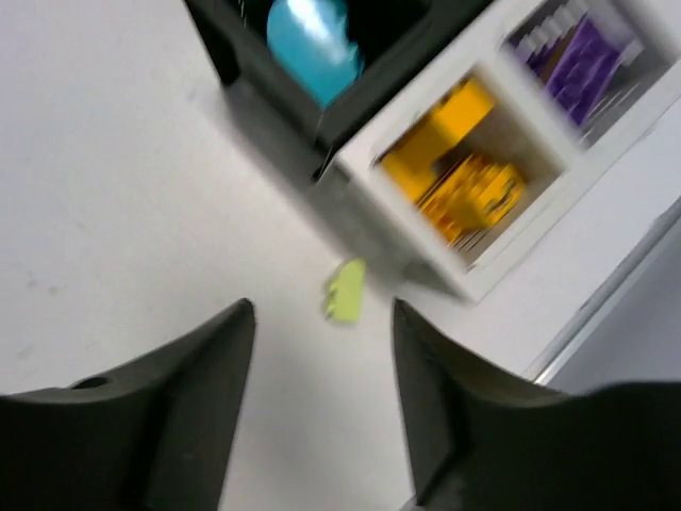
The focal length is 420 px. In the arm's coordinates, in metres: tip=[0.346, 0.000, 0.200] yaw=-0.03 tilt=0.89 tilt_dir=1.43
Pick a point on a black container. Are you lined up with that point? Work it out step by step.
Black container: at (410, 21)
Going straight down, the gripper lands at: (300, 280)
Error right in the picture ≈ 0.053 m
Error up in the picture ≈ 0.147 m
Picture right, in the arm's axes = (cos(yaw), sin(yaw)) = (cos(-0.03), sin(-0.03)) = (1.000, -0.030)
Picture up, in the arm's axes = (-sin(yaw), cos(yaw)) = (0.030, 1.000)
Move = error right · picture right + error up · picture up = 0.053 · (1.000, -0.030) + 0.147 · (0.030, 1.000) = (0.057, 0.145) m
New position = tip + move = (0.346, 0.000) + (0.057, 0.145) = (0.403, 0.145) m
Distance to move = √(0.057² + 0.145²) = 0.156 m
Lined up (within 0.02 m)? 0.156 ≥ 0.02, so no
